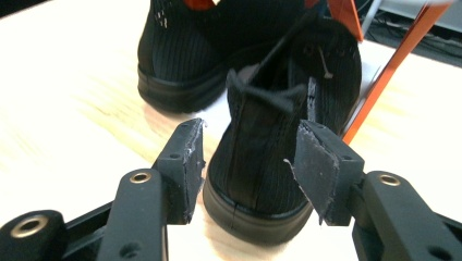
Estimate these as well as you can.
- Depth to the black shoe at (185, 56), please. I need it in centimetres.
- Approximately 21.8 cm
